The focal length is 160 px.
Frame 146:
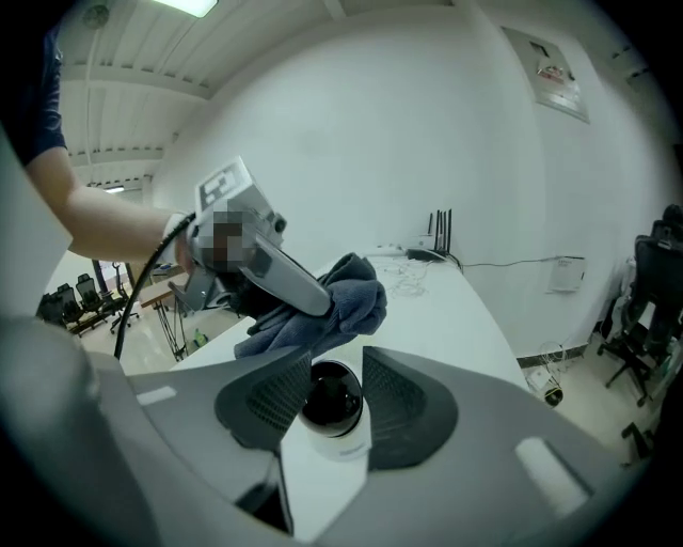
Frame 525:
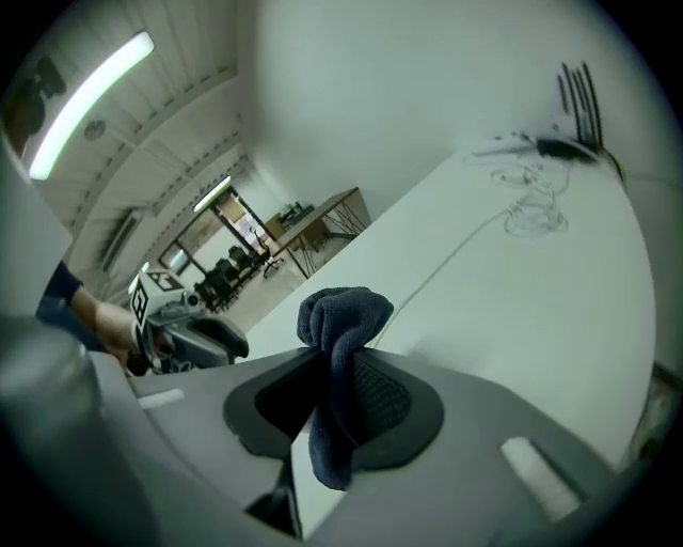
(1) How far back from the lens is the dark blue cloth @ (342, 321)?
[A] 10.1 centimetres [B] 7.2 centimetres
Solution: [A] 10.1 centimetres
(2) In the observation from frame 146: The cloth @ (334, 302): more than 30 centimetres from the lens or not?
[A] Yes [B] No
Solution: [B] No
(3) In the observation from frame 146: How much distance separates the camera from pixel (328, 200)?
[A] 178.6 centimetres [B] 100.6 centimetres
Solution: [B] 100.6 centimetres
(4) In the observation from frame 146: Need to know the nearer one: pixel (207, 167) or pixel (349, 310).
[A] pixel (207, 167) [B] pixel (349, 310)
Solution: [B] pixel (349, 310)
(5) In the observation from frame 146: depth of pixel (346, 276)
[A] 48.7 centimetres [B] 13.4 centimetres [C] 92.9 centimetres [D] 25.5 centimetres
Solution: [B] 13.4 centimetres
